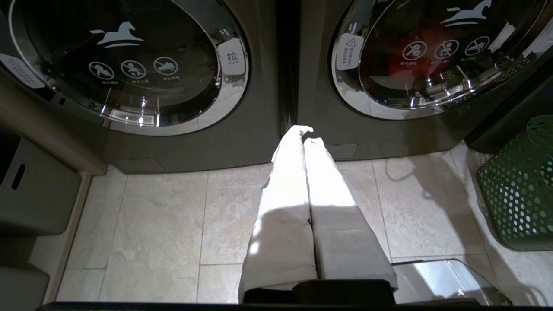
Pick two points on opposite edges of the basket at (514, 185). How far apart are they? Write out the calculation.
Physical size ≈ 38.4 cm
Opposite edges: (514, 137), (514, 249)
Size in the image = 249 - 137 = 112 px
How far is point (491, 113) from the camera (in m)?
1.01
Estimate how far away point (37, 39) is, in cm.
58.5
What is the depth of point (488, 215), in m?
1.04
